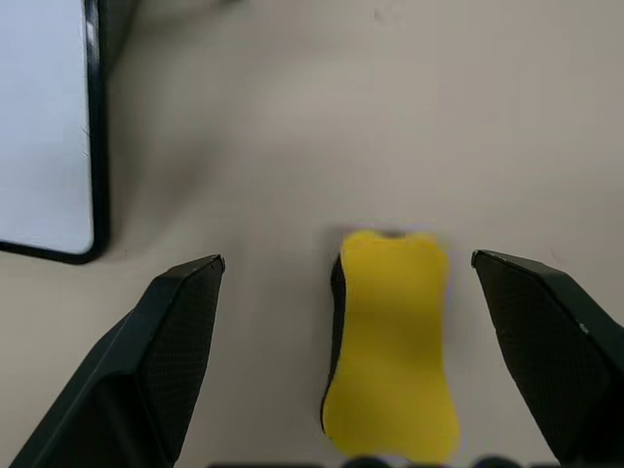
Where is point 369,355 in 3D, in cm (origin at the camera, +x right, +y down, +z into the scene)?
(1.9, 3.8, 11.9)

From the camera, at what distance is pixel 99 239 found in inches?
5.18

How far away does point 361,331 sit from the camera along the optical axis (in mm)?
121

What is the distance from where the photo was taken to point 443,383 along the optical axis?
117mm

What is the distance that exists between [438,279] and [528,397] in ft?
0.17

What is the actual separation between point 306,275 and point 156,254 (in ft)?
0.18

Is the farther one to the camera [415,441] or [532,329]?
[415,441]

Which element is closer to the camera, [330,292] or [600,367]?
[600,367]

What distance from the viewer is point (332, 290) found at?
140 mm

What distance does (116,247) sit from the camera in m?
0.14

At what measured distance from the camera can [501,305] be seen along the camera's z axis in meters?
0.09

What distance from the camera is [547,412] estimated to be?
2.84 inches

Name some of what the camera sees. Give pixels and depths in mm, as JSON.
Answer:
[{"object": "eraser", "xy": [389, 341], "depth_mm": 120}]

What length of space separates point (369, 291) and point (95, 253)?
9.5cm

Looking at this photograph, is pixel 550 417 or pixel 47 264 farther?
pixel 47 264

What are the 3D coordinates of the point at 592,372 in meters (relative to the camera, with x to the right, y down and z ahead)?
(0.046, 0.022, 0.061)

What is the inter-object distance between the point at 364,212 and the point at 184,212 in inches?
2.59

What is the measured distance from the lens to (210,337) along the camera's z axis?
0.306ft
